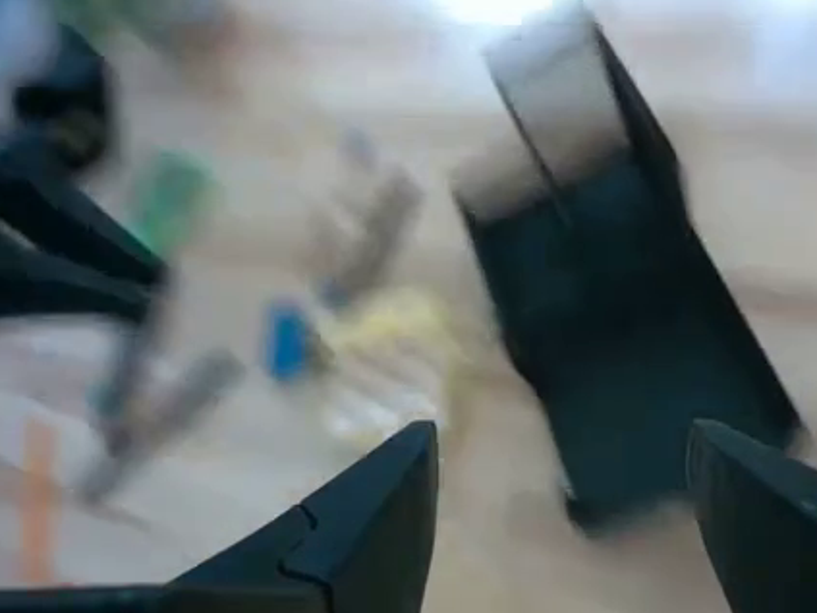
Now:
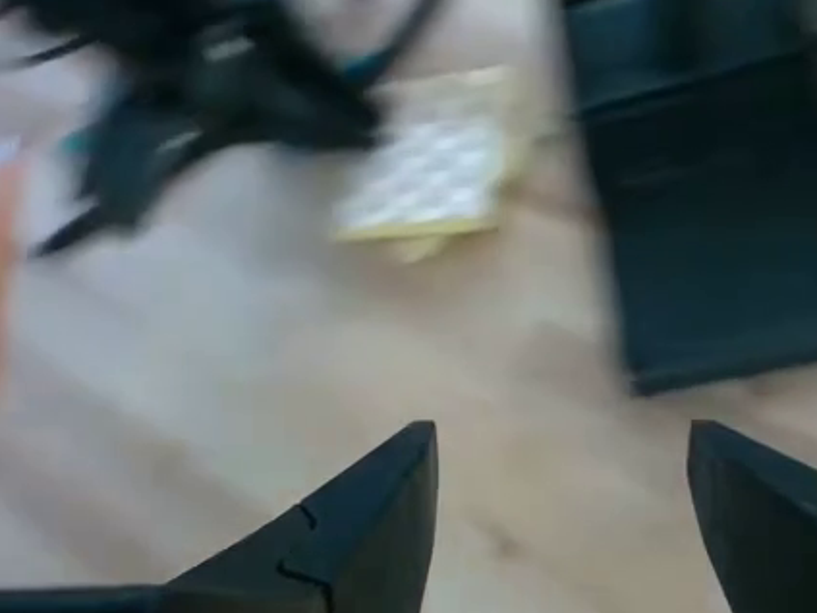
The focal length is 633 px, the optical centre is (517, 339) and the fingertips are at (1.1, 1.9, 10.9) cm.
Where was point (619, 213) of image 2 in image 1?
[549, 388]
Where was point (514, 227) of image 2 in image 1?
[475, 415]
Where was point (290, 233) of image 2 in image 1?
[289, 448]
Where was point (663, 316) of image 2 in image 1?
[599, 466]
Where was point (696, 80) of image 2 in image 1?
[594, 275]
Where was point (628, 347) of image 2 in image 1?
[575, 496]
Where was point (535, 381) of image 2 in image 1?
[512, 537]
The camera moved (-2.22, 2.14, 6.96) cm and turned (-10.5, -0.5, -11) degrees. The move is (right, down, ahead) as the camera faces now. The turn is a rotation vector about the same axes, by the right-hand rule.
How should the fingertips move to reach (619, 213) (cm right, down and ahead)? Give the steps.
Same point in image 1: (549, 388)
Lens distortion: small
Without the rotation = (549, 388) rotated by (10.5, 0.5, 11) degrees = (556, 278)
Parallax in y = 278 - 213 = 65 px
Pixels from centre = 278 - 339 = -61 px
Depth = (focal length * move down - pixels from centre * move ahead) / parallax = (633 * 2.14 - (-61) * 6.96) / 65 = (1354.62 - (-424.56)) / 65 = 1779.18 / 65 = 27.4 cm
Right of the camera = (x - centre x) * depth / focal length = (619 - 517) * 27.4 / 633 = 4.4 cm
Down from the camera = (y - centre y) * depth / focal length = (213 - 339) * 27.4 / 633 = -5.5 cm
From the fingertips = (right, down, depth) - fingertips = (4.4, -5.5, 27.4) - (1.1, 1.9, 10.9) = (3.3, -7.4, 16.5) cm
Between the fingers? no
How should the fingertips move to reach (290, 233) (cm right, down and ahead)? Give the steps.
Same point in image 1: (289, 448)
Lens distortion: small
Without the rotation = (289, 448) rotated by (10.5, 0.5, 11) degrees = (292, 287)
Parallax in y = 287 - 233 = 54 px
Pixels from centre = 287 - 339 = -52 px
Depth = (focal length * move down - pixels from centre * move ahead) / parallax = (633 * 2.14 - (-52) * 6.96) / 54 = (1354.62 - (-361.92)) / 54 = 1716.54 / 54 = 31.8 cm
Right of the camera = (x - centre x) * depth / focal length = (290 - 517) * 31.8 / 633 = -11.4 cm
Down from the camera = (y - centre y) * depth / focal length = (233 - 339) * 31.8 / 633 = -5.3 cm
From the fingertips = (right, down, depth) - fingertips = (-11.4, -5.3, 31.8) - (1.1, 1.9, 10.9) = (-12.5, -7.2, 20.9) cm
Between the fingers? no
